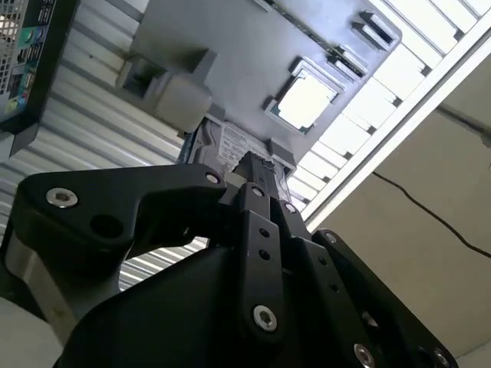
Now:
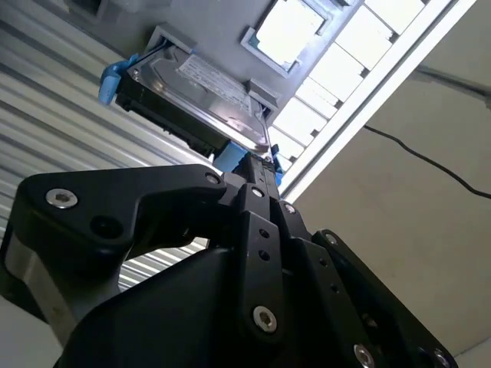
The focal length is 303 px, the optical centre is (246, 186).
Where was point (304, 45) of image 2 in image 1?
[319, 113]
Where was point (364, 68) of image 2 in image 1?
[371, 126]
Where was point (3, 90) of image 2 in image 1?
[54, 147]
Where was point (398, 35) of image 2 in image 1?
[402, 101]
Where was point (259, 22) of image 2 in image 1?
[280, 95]
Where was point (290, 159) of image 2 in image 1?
[303, 201]
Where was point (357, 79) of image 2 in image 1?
[366, 136]
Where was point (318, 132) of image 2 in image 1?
[330, 179]
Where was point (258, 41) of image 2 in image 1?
[279, 110]
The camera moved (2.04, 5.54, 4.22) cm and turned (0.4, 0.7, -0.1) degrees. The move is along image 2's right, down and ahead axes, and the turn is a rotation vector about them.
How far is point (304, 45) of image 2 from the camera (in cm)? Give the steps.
Match in image 1: (319, 113)
Lens distortion: small
Corrected for the turn = (319, 113) rotated by (-0.4, -0.7, 0.1) degrees = (315, 116)
Disparity in y = 116 − 45 = 71 px
Pixels from centre = 116 − 186 = -70 px
Depth = (focal length × move down − pixels from centre × move ahead) ÷ disparity = (303 × 5.54 − (-70) × 4.22) ÷ 71 = (1678.62 − (-295.4)) ÷ 71 = 1974.02 ÷ 71 = 27.8 cm
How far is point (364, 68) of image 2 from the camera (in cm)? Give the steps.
Match in image 1: (371, 126)
Lens distortion: small
Corrected for the turn = (371, 126) rotated by (-0.4, -0.7, 0.1) degrees = (367, 129)
Disparity in y = 129 − 68 = 61 px
Pixels from centre = 129 − 186 = -57 px
Depth = (focal length × move down − pixels from centre × move ahead) ÷ disparity = (303 × 5.54 − (-57) × 4.22) ÷ 61 = (1678.62 − (-240.54)) ÷ 61 = 1919.16 ÷ 61 = 31.5 cm
